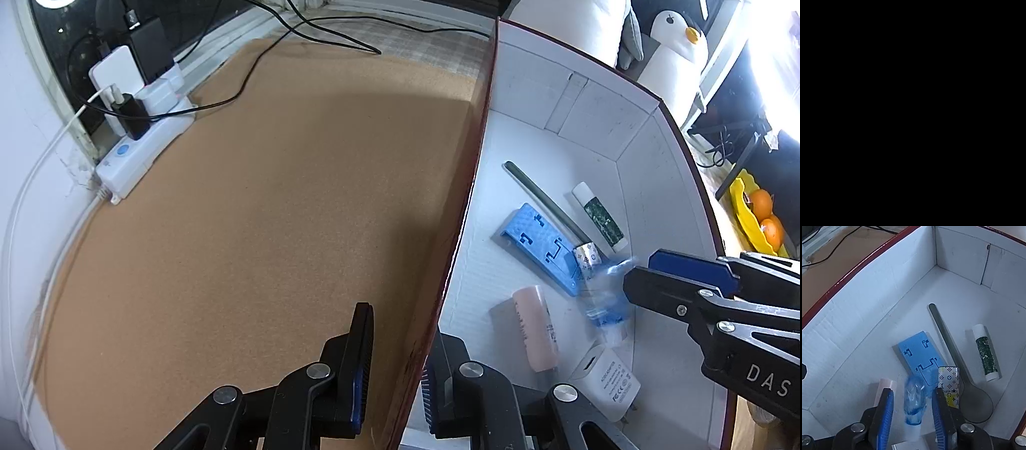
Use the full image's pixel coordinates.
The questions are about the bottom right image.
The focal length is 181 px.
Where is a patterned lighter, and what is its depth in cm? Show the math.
Location: (949, 381)
Edges: (938, 387), (959, 387)
Apparent size = 959 - 938 = 21 px
Real size ≈ 2.2 cm
Distance from the camera = focal length · real size / apparent size = 181 · 2.2 / 21 = 19.0 cm
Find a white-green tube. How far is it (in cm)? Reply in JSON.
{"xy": [984, 354], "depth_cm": 19.3}
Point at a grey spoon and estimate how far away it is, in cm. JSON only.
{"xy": [975, 403], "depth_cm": 18.0}
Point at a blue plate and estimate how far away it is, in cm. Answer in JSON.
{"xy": [920, 357], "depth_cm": 20.9}
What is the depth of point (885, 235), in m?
0.353
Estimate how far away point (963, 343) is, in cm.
21.8
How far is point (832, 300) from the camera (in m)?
0.157
